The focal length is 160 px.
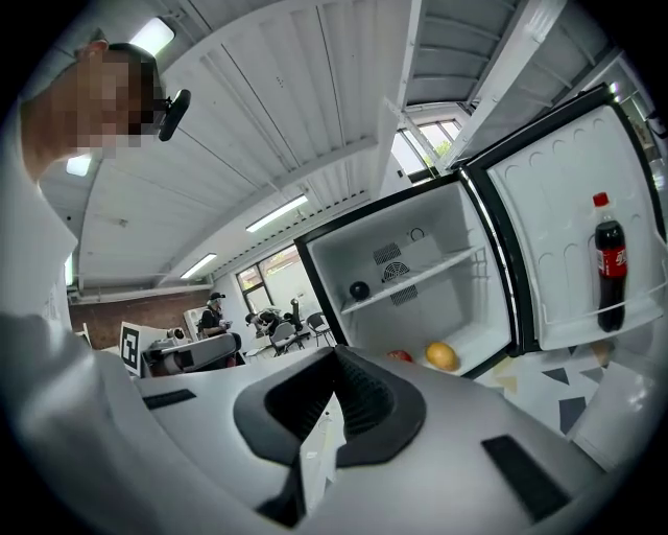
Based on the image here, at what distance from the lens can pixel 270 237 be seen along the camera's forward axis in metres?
3.898

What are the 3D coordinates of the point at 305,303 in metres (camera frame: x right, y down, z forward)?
(-0.717, 0.888, 3.783)

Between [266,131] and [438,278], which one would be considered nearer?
[438,278]

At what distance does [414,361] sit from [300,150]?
246.7 centimetres

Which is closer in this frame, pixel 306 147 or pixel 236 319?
pixel 306 147

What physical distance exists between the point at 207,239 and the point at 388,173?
4601mm

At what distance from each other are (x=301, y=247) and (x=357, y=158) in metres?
2.900

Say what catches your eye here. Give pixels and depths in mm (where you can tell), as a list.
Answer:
- cola bottle [609, 261]
- yellow fruit [442, 357]: 300 mm
- red fruit [399, 355]

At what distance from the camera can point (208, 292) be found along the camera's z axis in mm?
3948

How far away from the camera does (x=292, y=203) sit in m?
2.394

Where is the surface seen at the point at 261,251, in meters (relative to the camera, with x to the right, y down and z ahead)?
(-1.909, -0.421, 3.900)

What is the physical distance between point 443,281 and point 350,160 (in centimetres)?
277.1

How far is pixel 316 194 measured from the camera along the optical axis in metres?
3.138

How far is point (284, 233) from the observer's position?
3.908 metres

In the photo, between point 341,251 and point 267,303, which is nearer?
point 341,251

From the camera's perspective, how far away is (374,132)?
1.937 m

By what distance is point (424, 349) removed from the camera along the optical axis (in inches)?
16.27

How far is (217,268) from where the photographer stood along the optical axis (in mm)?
3892
